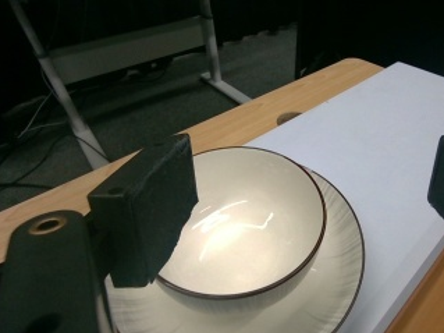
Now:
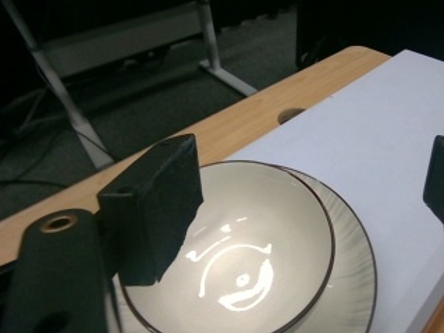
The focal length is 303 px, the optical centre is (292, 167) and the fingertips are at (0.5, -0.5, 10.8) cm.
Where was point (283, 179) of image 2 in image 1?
[280, 162]
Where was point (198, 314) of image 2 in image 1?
[197, 281]
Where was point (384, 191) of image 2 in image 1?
[376, 185]
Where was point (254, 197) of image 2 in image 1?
[252, 180]
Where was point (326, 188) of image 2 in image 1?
[321, 178]
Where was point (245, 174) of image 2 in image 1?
[245, 159]
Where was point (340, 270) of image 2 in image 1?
[332, 250]
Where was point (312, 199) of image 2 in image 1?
[307, 180]
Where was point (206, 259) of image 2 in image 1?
[207, 235]
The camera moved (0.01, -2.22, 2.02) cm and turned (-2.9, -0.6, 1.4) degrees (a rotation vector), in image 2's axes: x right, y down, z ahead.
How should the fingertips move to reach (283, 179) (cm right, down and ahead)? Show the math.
Match in image 1: (280, 162)
Lens distortion: small
Without the rotation = (280, 162) rotated by (2.9, 0.6, -1.4) degrees = (283, 147)
Parallax in y = 147 − 179 = -32 px
Pixels from centre = 147 − 167 = -20 px
Depth = (focal length × move down − pixels from centre × move ahead) ÷ parallax = (303 × (-2.22) − (-20) × 2.02) ÷ (-32) = (-672.66 − (-40.4)) ÷ (-32) = -632.26 ÷ (-32) = 19.8 cm
Right of the camera = (x − centre x) × depth ÷ focal length = (283 − 292) × 19.8 ÷ 303 = -0.6 cm
Down from the camera = (y − centre y) × depth ÷ focal length = (179 − 167) × 19.8 ÷ 303 = 0.8 cm
Offset = (right, down, depth) − fingertips = (-0.6, 0.8, 19.8) − (0.5, -0.5, 10.8) = (-1.1, 1.3, 9.0) cm
Between the fingers? no
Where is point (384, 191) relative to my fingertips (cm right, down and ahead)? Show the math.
Match in image 1: (376, 185)
Lens distortion: small
Without the rotation = (376, 185) rotated by (2.9, 0.6, -1.4) degrees = (380, 168)
Parallax in y = 168 − 191 = -23 px
Pixels from centre = 168 − 167 = 1 px
Depth = (focal length × move down − pixels from centre × move ahead) ÷ parallax = (303 × (-2.22) − 1 × 2.02) ÷ (-23) = (-672.66 − 2.02) ÷ (-23) = -674.68 ÷ (-23) = 29.3 cm
Right of the camera = (x − centre x) × depth ÷ focal length = (384 − 292) × 29.3 ÷ 303 = 8.9 cm
Down from the camera = (y − centre y) × depth ÷ focal length = (191 − 167) × 29.3 ÷ 303 = 2.3 cm
Offset = (right, down, depth) − fingertips = (8.9, 2.3, 29.3) − (0.5, -0.5, 10.8) = (8.4, 2.8, 18.5) cm
Between the fingers? no
